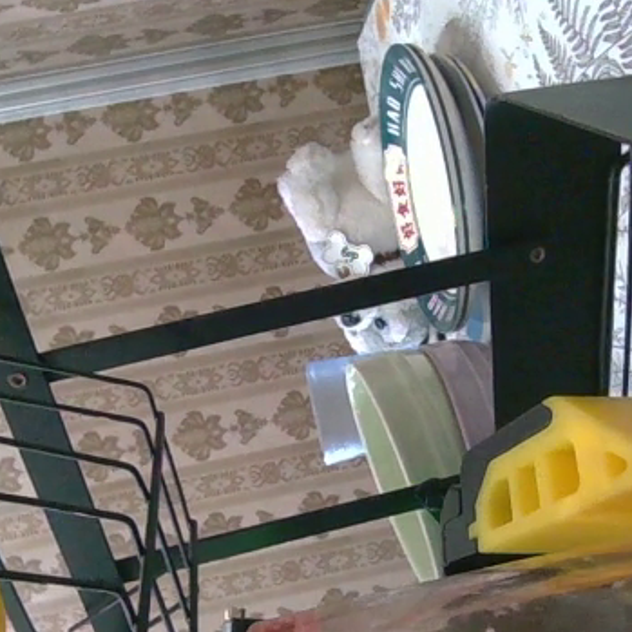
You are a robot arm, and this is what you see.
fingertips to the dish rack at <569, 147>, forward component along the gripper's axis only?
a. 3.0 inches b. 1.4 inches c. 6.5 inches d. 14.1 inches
c.

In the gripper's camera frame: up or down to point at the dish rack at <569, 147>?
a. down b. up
b.

